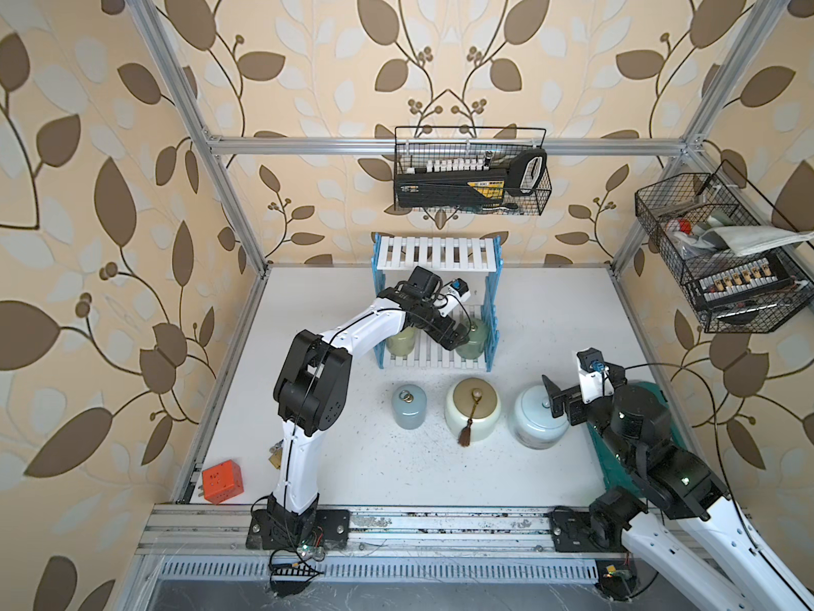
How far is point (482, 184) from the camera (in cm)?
82.5
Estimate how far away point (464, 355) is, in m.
0.987
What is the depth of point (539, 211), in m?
0.915
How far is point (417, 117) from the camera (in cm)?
89.5
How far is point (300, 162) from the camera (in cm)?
98.8
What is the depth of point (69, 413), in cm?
59.2
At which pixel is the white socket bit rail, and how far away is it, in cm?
(433, 166), 84.5 cm
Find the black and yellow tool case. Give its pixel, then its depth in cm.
(524, 176), 88.4 cm
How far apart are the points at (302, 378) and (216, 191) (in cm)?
71.7
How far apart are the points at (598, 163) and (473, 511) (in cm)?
89.9
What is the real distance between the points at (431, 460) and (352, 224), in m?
0.700
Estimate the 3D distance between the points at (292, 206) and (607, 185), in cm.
89.3
